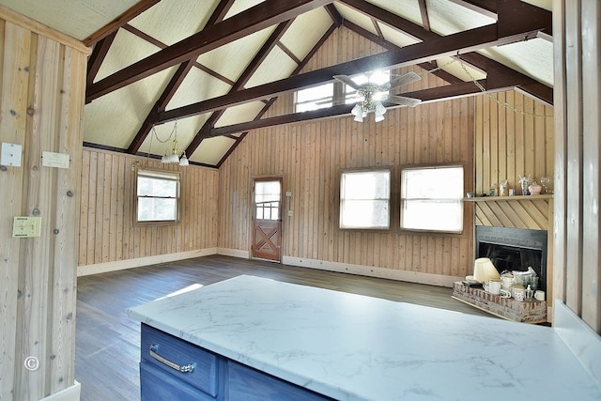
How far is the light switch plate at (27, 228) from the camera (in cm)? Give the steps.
Opposite edges: (12, 227), (41, 227)
Actual span: about 18.0 cm
Span in the image = 41 - 12 = 29 px
Focal length: about 270 px
Depth = focal length * actual span / span in the image = 270 * 18.0 / 29 = 167.6 cm
